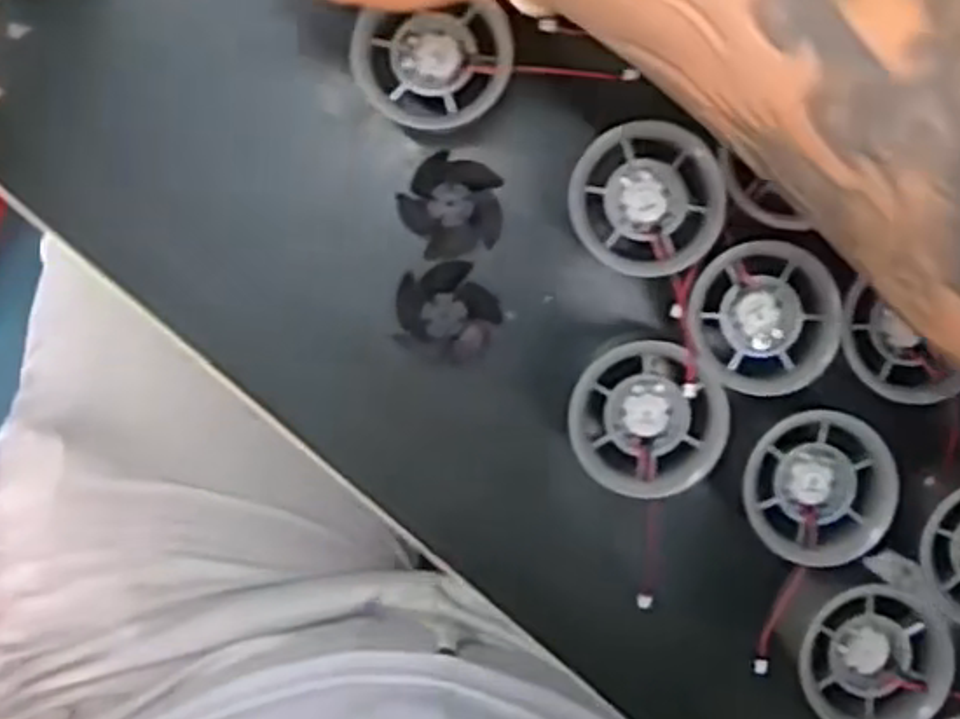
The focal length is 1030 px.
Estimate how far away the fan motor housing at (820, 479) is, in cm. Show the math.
Opposite edges: (741, 490), (901, 491)
Real size ≈ 5.9 cm
Size in pixels = √((901 - 741)² + (491 - 490)²) = 160 px
Distance from the camera = focal length · real size / size in pixels = 1030 · 5.9 / 160 = 38.0 cm
